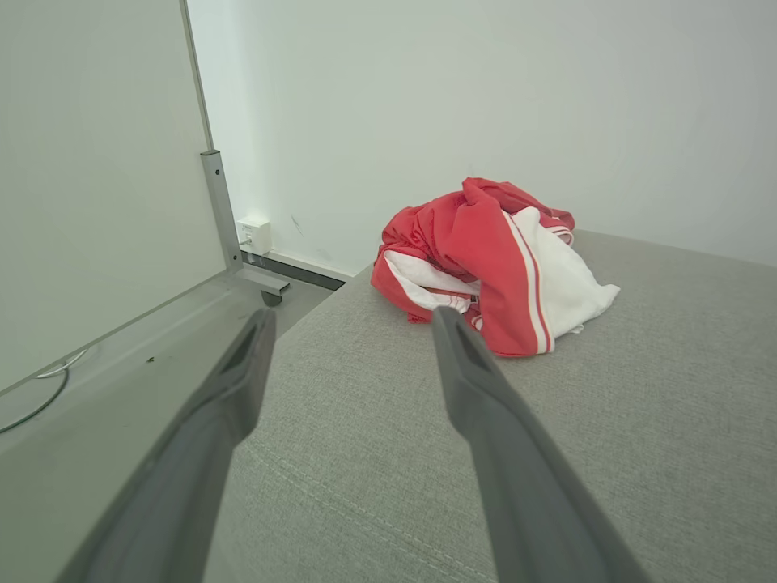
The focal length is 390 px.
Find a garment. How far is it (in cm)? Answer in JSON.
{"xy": [476, 256], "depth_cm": 30.5}
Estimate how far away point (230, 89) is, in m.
0.916
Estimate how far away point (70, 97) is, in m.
0.631
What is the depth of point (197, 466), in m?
0.065
